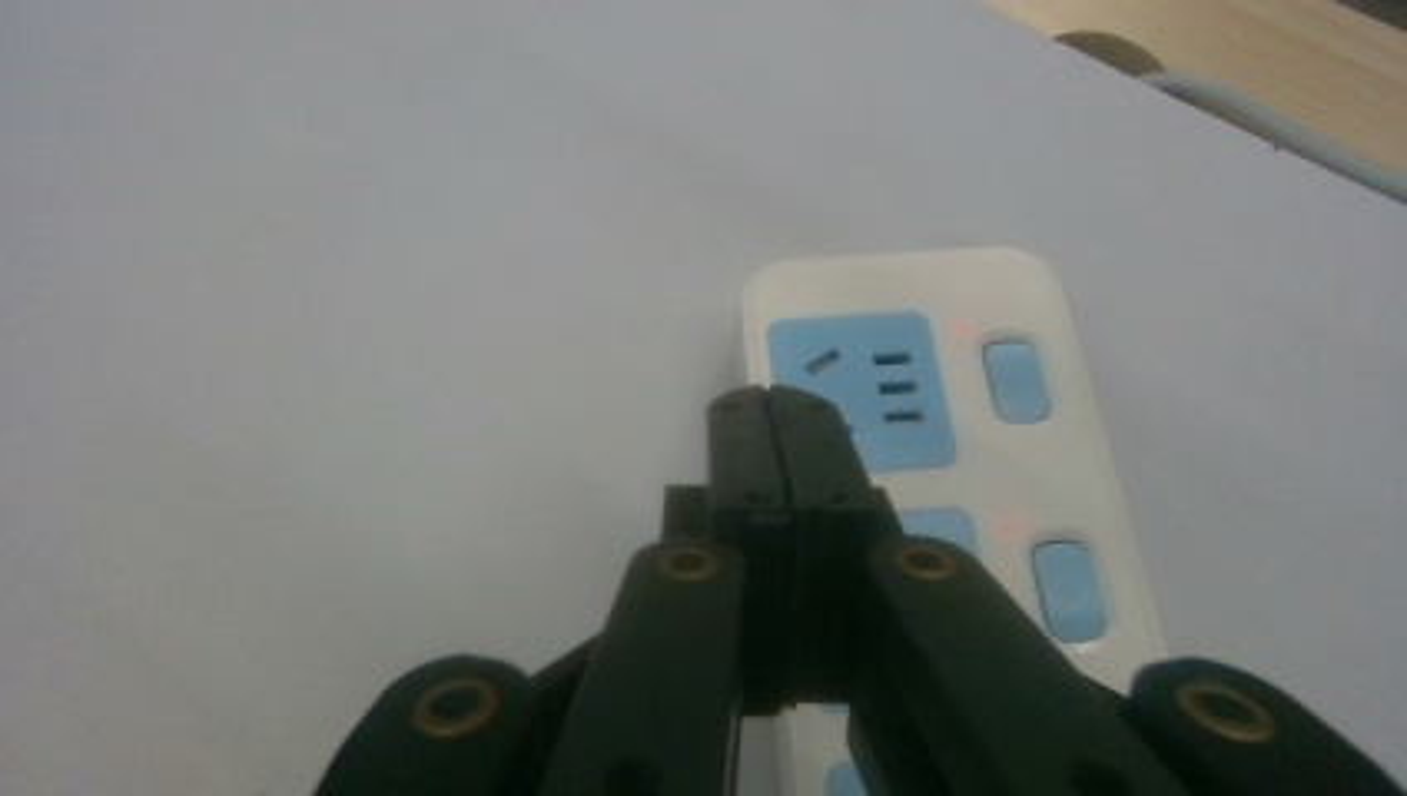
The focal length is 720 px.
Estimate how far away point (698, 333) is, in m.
0.18
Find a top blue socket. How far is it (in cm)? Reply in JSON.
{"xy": [861, 386], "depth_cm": 14.6}
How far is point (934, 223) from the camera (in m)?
0.20
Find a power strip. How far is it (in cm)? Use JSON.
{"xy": [930, 482], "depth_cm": 14.0}
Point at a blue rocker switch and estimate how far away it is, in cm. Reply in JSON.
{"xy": [1013, 379], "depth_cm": 14.8}
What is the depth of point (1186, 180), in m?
0.20
